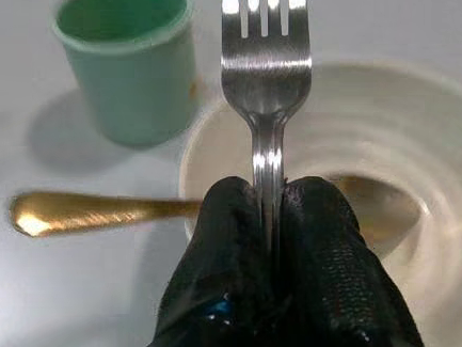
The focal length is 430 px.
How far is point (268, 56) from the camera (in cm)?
11.7
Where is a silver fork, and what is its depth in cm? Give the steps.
Location: (264, 67)
Edge pixels: (224, 95), (306, 95)
Apparent size = 306 - 224 = 82 px
Real size ~ 2.2 cm
Distance = focal length * real size / apparent size = 430 * 2.2 / 82 = 11.5 cm
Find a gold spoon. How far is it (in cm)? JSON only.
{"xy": [387, 211], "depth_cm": 22.6}
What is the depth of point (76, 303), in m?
0.227
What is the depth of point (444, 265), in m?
0.205
